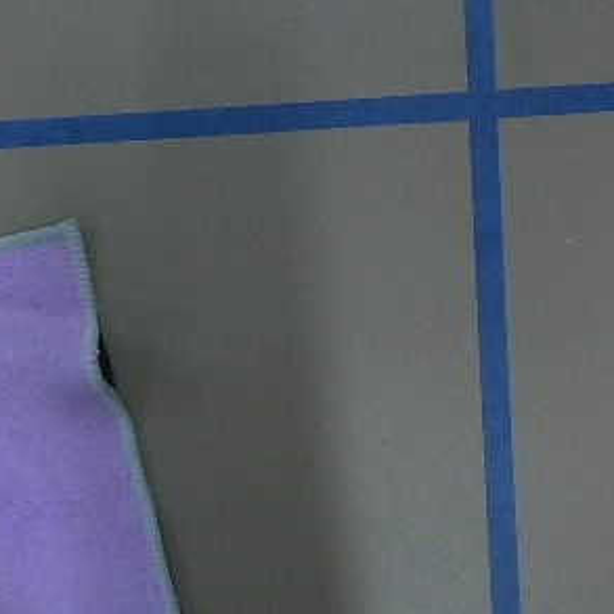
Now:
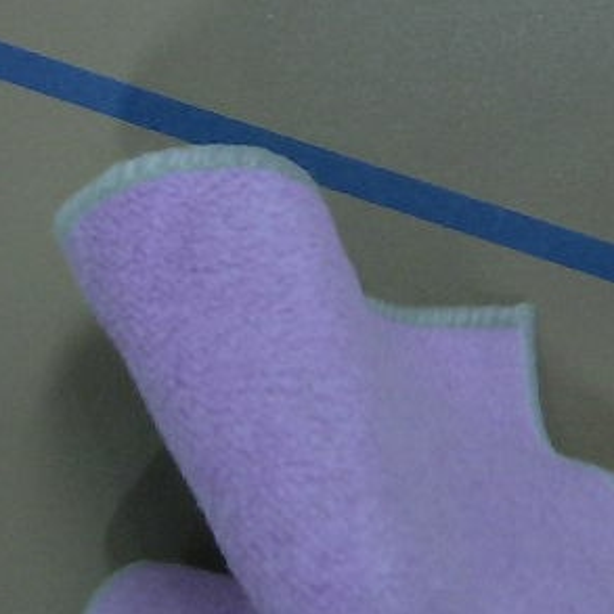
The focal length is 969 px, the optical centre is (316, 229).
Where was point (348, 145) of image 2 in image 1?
out of view
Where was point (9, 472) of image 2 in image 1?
out of view
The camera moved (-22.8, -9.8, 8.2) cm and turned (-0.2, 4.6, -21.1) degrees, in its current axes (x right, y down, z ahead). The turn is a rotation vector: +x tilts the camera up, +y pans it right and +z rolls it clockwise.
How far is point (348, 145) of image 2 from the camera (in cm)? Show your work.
Match in image 1: out of view, so can't triangulate
Depth by eye ≈ 26.9 cm
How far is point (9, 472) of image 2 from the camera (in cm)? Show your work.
Match in image 1: out of view, so can't triangulate
Depth by eye ≈ 27.0 cm
